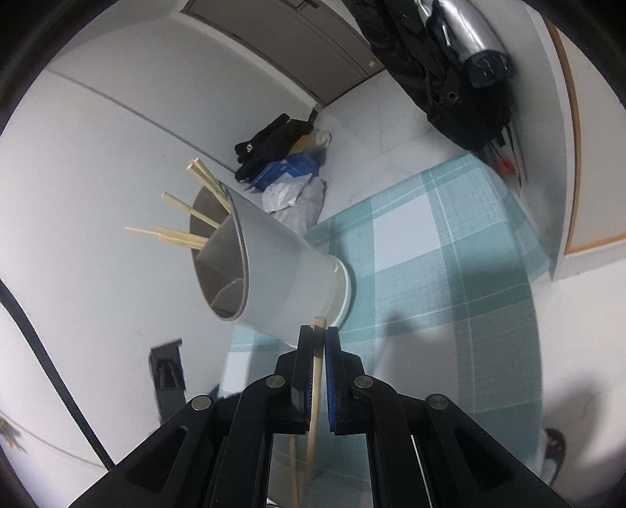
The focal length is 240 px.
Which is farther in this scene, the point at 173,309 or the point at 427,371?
the point at 173,309

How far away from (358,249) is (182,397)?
0.796ft

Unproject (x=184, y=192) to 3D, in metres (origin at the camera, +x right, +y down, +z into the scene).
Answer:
(-0.711, -0.418, 1.078)

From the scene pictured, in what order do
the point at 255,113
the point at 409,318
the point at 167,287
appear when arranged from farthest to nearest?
the point at 255,113 > the point at 167,287 > the point at 409,318

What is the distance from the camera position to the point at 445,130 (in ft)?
1.129

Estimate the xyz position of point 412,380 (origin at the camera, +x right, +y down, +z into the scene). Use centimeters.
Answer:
(7.4, 8.7, 16.8)

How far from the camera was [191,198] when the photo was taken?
1103 mm

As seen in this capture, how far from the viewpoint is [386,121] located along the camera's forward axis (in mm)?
1178

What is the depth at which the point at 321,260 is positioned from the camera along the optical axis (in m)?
0.247

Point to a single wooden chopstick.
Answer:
(318, 353)

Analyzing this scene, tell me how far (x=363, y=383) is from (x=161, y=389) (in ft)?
0.564

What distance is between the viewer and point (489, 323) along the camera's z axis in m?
0.142

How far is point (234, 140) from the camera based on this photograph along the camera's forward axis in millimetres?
1379

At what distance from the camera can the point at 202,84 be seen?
1224mm

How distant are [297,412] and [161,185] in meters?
1.312

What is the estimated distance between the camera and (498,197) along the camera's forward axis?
0.170m

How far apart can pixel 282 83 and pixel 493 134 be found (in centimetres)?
239.3

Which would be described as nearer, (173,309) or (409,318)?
(409,318)
